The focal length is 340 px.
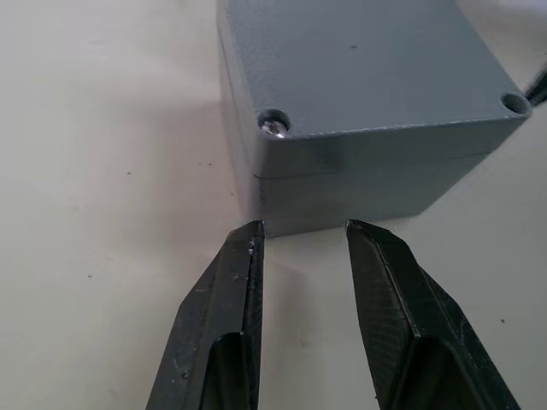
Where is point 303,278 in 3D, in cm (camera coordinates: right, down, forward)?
(1.0, 2.5, 11.3)

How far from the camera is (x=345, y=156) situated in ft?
0.285

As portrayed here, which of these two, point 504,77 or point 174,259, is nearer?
point 504,77

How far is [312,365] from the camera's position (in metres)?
0.096

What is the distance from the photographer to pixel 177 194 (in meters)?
0.129

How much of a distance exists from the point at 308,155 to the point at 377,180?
0.095ft

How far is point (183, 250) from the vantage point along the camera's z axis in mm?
118

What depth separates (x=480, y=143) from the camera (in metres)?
0.094

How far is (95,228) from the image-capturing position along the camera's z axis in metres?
0.121

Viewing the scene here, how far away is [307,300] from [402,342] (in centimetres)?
5.1

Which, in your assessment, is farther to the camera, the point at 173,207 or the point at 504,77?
the point at 173,207

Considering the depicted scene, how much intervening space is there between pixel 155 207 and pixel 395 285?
0.092 meters

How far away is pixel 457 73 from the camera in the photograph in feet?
0.310

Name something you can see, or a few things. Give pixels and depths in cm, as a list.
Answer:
- lid (368, 59): 9.4 cm

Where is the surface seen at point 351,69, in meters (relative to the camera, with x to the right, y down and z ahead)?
(0.021, -0.037, 0.091)

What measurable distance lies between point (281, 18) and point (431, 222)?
3.61 inches

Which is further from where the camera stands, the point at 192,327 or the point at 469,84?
the point at 469,84

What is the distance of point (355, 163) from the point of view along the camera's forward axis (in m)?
0.091
